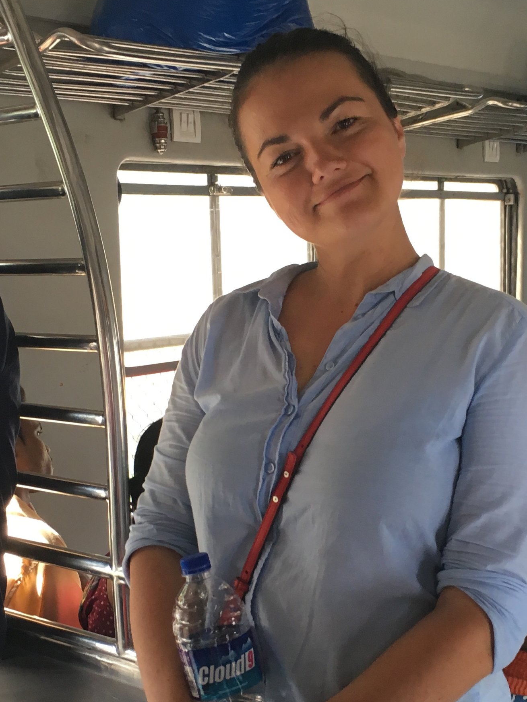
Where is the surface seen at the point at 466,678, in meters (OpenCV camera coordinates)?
(0.22, 0.35, 1.00)

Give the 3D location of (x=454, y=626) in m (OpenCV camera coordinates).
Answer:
(0.20, 0.29, 0.98)

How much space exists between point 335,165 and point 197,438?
38cm

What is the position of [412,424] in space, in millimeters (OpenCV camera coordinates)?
(164, 82, 1051)

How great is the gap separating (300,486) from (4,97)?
235 cm

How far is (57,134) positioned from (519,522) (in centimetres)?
112

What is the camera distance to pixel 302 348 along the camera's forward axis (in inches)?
48.8

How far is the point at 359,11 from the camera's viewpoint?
4.27 meters

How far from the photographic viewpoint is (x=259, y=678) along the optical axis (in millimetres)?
1091

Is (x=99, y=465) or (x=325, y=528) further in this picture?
(x=99, y=465)

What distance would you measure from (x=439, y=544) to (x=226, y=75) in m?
2.28

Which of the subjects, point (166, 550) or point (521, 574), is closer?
point (521, 574)

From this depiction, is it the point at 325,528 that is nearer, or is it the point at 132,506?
the point at 325,528

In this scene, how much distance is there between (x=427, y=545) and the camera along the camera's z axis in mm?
1055

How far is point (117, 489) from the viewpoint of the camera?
177 centimetres

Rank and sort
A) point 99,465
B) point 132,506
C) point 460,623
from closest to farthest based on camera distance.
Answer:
point 460,623 < point 132,506 < point 99,465

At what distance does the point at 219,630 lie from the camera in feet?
3.64

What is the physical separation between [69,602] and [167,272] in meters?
1.90

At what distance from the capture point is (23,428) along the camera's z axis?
7.70 ft

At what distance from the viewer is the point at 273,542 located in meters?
1.11

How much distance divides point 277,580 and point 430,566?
0.18 metres

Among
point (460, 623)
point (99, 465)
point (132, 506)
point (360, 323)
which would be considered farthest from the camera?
point (99, 465)

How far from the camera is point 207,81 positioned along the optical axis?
121 inches
